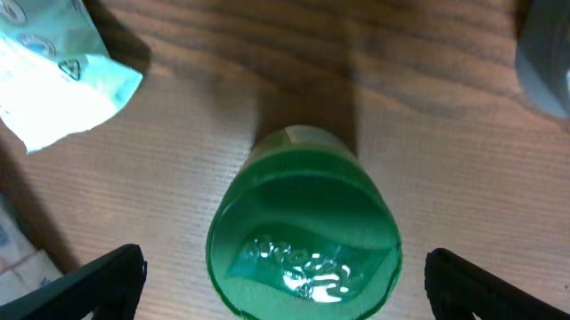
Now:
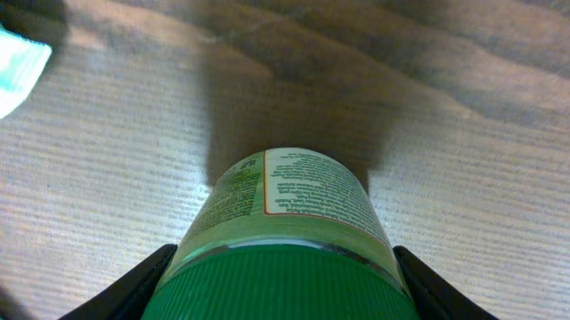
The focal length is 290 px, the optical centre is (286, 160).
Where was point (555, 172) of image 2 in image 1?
[472, 149]
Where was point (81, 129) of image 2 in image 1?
[150, 129]
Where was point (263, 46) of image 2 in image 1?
[273, 72]
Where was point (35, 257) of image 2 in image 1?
[104, 229]
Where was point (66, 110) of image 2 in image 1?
[142, 117]
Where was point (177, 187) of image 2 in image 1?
[214, 169]
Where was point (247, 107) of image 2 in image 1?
[263, 111]
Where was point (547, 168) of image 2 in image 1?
[466, 147]
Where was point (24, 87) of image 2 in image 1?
[125, 100]
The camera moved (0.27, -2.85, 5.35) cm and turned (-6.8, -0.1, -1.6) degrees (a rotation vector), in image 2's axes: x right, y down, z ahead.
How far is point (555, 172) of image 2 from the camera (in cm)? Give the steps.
Same point in image 1: (472, 149)
Lens distortion: small
Corrected for the turn = (472, 149) rotated by (6.8, 0.1, 1.6) degrees = (475, 119)
Parallax in x = 475 - 555 = -80 px
Pixels from centre = 475 - 286 = 189 px
Depth = (focal length * move right - pixels from centre * move ahead) / parallax = (290 * 0.27 - 189 * 5.35) / (-80) = (78.3 - 1011.15) / (-80) = -932.85 / (-80) = 11.7 cm
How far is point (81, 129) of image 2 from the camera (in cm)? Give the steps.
Same point in image 1: (150, 129)
Lens distortion: small
Corrected for the turn = (150, 129) rotated by (6.8, 0.1, 1.6) degrees = (149, 90)
Parallax in x = 149 - 81 = 68 px
Pixels from centre = 149 - 286 = -137 px
Depth = (focal length * move right - pixels from centre * move ahead) / parallax = (290 * 0.27 - (-137) * 5.35) / 68 = (78.3 - (-732.95)) / 68 = 811.25 / 68 = 11.9 cm
